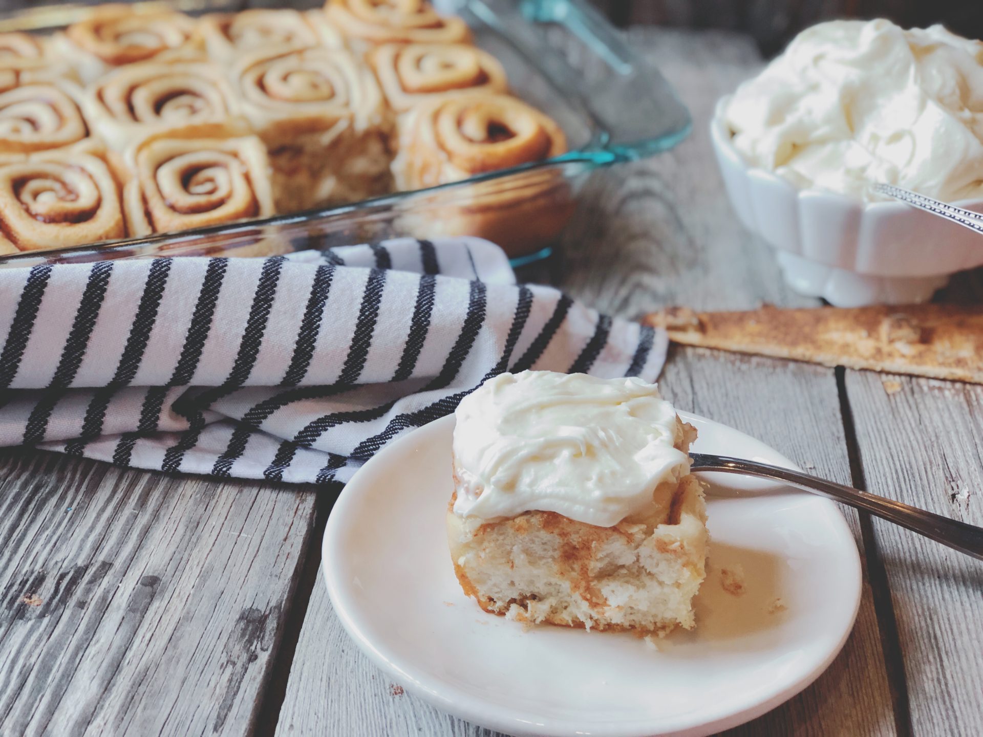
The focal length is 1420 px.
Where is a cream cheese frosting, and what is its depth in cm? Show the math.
Pixel: (563, 446)
Opposite edges: (455, 450), (679, 438)
Size in the image = √((679 - 455)² + (450 - 438)²) = 224 px
Real size ≈ 6.6 cm
Depth = focal length × real size / size in the image = 1420 × 6.6 / 224 = 41.8 cm
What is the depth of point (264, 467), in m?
0.499
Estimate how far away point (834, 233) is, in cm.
54.8
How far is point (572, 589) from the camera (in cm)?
42.2
